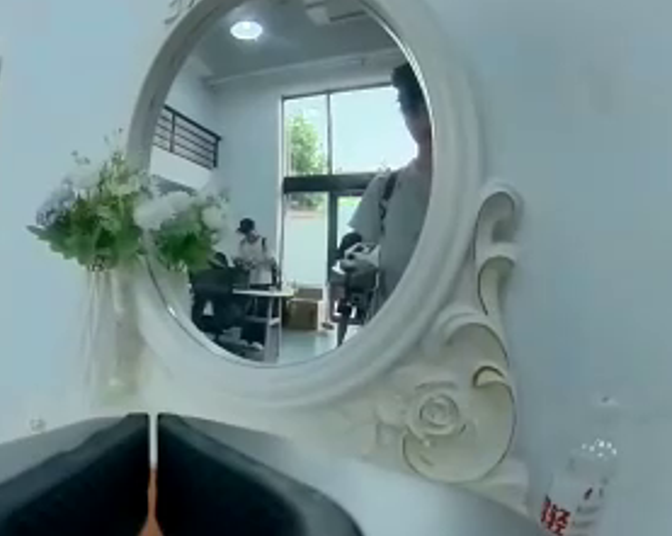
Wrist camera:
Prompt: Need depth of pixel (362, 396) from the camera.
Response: 438mm.

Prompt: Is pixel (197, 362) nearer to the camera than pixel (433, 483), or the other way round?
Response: Pixel (433, 483).

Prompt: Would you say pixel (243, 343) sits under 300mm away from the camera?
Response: Nope.

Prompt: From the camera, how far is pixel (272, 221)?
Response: 529mm.

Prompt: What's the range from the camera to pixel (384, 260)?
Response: 479mm.

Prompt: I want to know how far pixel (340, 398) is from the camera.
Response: 442mm.

